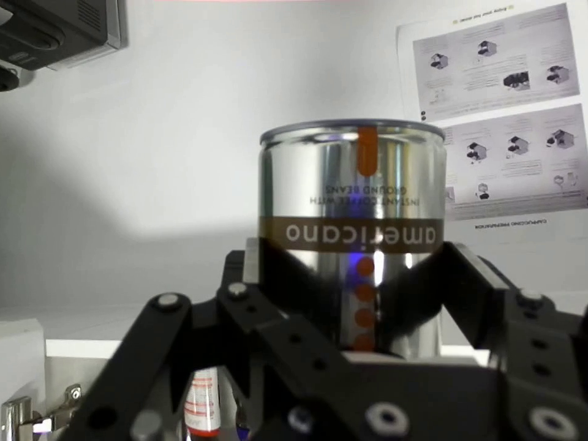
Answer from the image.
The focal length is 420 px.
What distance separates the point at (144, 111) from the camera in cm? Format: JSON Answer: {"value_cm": 73.1}
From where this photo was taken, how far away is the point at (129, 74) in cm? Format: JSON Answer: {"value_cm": 74.5}
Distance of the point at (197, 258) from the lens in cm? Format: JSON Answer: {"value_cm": 68.4}
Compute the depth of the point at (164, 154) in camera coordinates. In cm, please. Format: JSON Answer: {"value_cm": 71.3}
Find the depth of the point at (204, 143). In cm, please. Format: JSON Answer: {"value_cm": 68.6}
